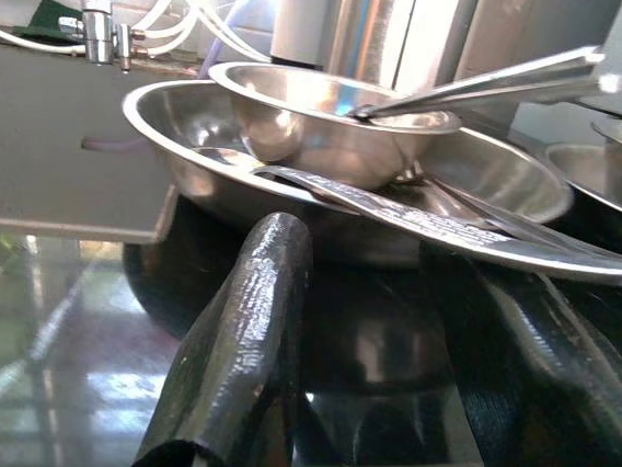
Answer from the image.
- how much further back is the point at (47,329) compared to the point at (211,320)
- 0.041 m farther.
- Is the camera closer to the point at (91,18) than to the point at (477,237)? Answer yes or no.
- no
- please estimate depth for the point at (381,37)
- The depth is 0.317 m.
